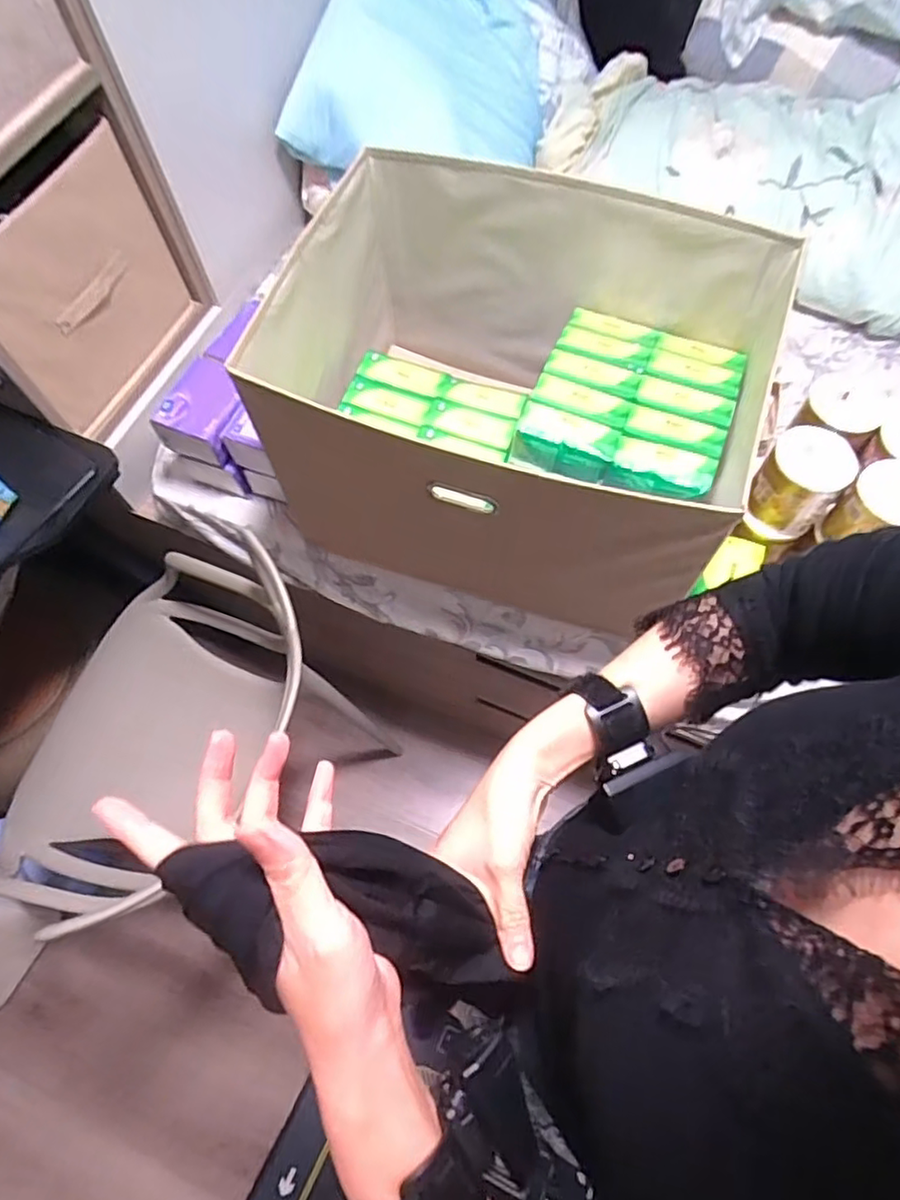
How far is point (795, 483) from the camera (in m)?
0.800
